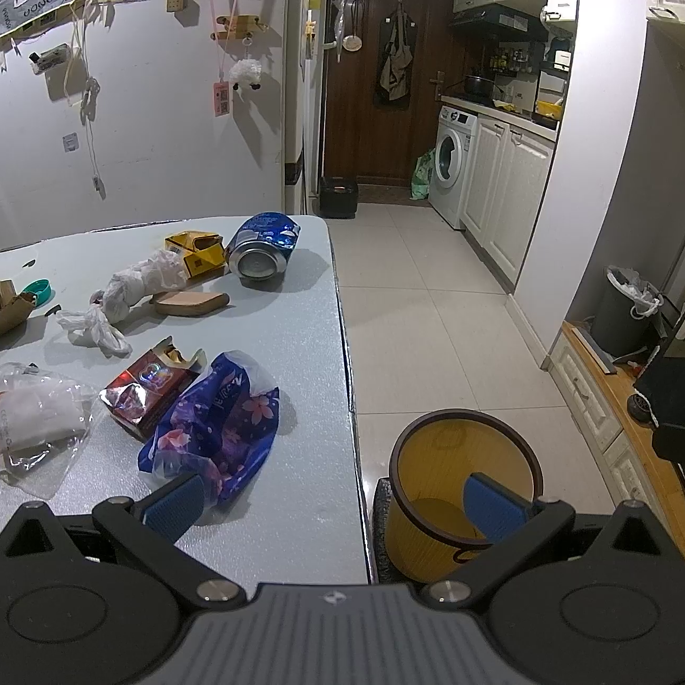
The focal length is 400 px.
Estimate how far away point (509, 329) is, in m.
1.690
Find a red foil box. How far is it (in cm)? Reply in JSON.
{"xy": [144, 387], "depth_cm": 29.5}
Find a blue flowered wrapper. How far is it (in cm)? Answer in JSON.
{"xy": [218, 427], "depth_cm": 27.6}
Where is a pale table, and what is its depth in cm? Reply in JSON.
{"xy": [293, 337], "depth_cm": 38.7}
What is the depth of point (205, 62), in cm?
73.9
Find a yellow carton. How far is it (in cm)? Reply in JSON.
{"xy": [194, 253], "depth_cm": 44.7}
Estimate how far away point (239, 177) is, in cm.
101.0
